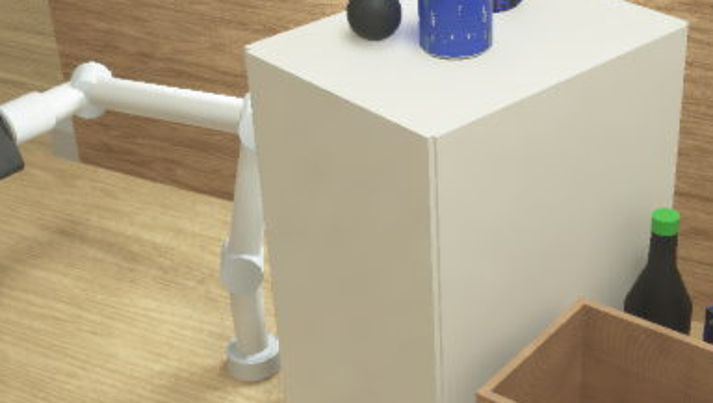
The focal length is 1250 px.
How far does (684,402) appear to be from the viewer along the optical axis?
50.64 inches

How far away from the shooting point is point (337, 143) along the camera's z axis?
1206 millimetres

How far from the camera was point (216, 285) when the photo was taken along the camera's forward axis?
1.796 m

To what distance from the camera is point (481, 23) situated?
1216 mm

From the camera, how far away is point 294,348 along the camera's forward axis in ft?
4.698

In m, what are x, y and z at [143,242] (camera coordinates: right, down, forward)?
(-0.319, 0.062, 1.910)

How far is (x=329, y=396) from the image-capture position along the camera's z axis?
140.9cm

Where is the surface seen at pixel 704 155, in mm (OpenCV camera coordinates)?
(470, -63, 1654)

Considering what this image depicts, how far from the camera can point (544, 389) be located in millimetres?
1302

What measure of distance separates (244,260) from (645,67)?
1.766 ft

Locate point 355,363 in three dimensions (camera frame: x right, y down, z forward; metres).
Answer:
(-0.001, 0.173, 1.334)

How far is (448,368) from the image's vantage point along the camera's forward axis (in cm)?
122.3

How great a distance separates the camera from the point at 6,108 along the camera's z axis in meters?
1.550
